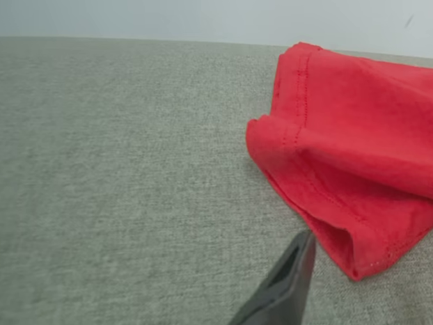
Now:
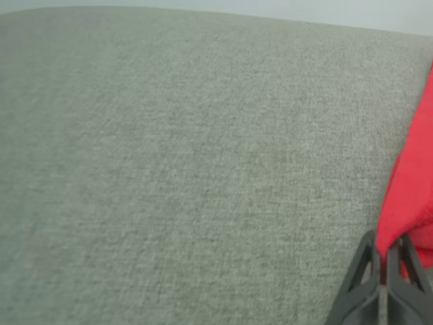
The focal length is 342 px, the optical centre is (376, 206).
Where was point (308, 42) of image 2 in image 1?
[122, 70]
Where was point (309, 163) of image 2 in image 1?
[42, 247]
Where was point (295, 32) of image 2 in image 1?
[113, 58]
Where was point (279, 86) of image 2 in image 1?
[49, 135]
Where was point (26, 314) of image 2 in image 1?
out of view
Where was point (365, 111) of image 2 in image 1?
[155, 161]
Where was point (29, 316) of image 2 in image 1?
out of view
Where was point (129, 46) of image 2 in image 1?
out of view
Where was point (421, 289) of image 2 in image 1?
on the gripper
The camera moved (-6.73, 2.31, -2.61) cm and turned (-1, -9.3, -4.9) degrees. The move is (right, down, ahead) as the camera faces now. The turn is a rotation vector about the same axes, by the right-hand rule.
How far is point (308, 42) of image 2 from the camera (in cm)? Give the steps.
Match in image 1: (122, 70)
Lens distortion: too large to triangulate
Depth by eye ≈ 26.4 cm
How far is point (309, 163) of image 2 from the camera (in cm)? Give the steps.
Match in image 1: (42, 247)
Lens distortion: too large to triangulate
Depth by eye ≈ 15.9 cm
